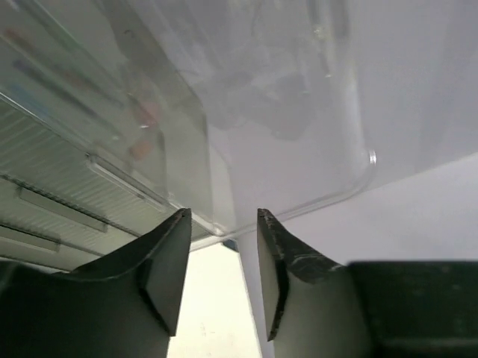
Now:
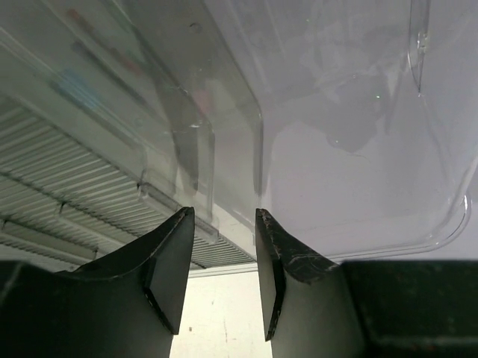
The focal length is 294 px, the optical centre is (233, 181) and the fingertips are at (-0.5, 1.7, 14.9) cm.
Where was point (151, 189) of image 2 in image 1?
[99, 160]
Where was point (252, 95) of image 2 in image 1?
[191, 92]
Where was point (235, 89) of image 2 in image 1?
[173, 86]
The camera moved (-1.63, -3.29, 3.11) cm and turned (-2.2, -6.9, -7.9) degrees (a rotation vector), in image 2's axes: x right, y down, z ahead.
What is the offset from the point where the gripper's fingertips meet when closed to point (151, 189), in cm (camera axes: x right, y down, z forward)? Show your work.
Match in image 1: (99, 160)
Lens distortion: small
Without the rotation = (99, 160) rotated by (2.2, 6.9, 7.9) degrees = (144, 135)
Shift in y = 135 − 189 = -54 px
Pixels from centre = 135 − 181 = -46 px
Depth = (focal length × move down − pixels from centre × move ahead) / shift = (294 × (-3.29) − (-46) × 3.11) / (-54) = (-967.26 − (-143.06)) / (-54) = -824.2 / (-54) = 15.3 cm
Right of the camera = (x − centre x) × depth / focal length = (151 − 233) × 15.3 / 294 = -4.3 cm
Down from the camera = (y − centre y) × depth / focal length = (189 − 181) × 15.3 / 294 = 0.4 cm
From the fingertips = (right, down, depth) − fingertips = (-4.3, 0.4, 15.3) − (-0.5, 1.7, 14.9) = (-3.8, -1.3, 0.4) cm
Would closing now pinch that exact spot? maybe
